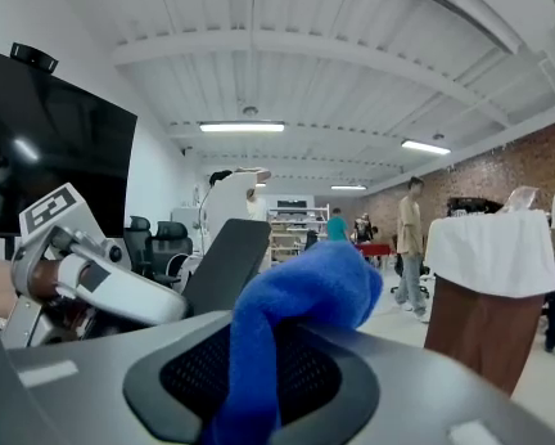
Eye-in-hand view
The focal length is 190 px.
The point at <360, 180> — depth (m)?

Maybe 5.268 meters.

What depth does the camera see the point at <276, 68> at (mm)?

Around 1951 millimeters.

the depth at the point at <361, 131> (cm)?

I'd say 343.7 centimeters.

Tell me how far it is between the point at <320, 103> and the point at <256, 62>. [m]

Roughly 1.199 meters.

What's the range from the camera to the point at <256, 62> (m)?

Close to 1.828 meters.

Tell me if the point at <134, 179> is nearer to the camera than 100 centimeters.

no

